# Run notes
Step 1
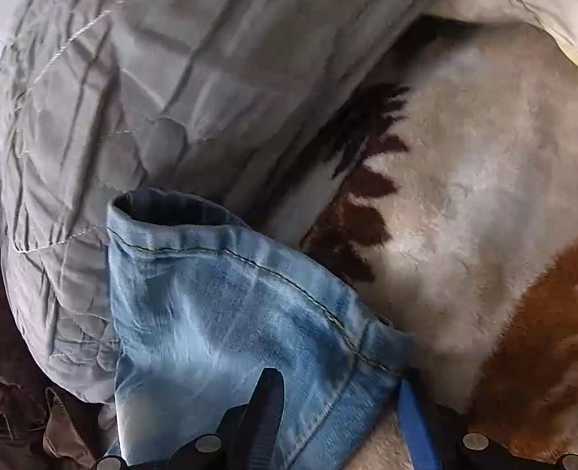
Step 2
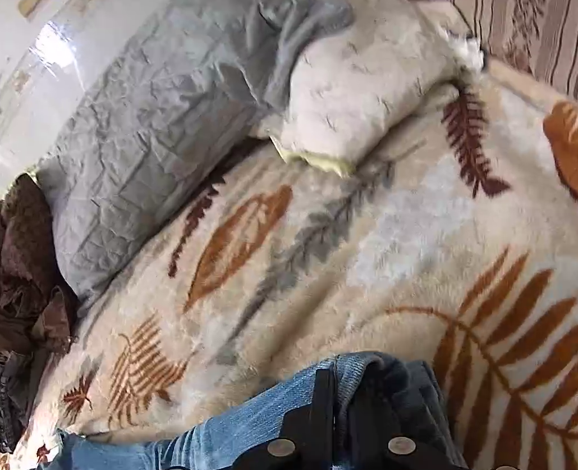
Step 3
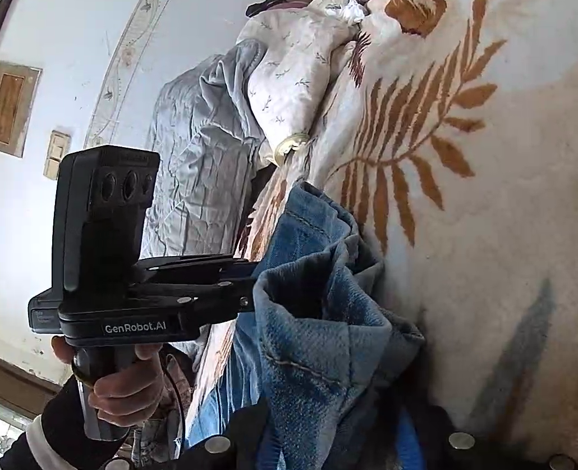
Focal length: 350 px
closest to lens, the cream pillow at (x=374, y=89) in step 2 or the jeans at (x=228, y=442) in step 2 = jeans
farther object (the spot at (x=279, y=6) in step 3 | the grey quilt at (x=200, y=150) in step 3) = spot at (x=279, y=6) in step 3
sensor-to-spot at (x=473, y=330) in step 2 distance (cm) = 16.1
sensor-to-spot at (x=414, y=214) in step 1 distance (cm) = 12.3
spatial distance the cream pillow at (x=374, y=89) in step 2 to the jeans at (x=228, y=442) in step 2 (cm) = 33.7
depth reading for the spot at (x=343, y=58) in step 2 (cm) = 35.9
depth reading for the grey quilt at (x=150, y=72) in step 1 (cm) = 11.2
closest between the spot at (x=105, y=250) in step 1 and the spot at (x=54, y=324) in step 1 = spot at (x=105, y=250) in step 1
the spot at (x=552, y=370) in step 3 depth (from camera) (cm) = 5.9
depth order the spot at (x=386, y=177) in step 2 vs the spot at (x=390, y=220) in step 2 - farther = spot at (x=386, y=177) in step 2
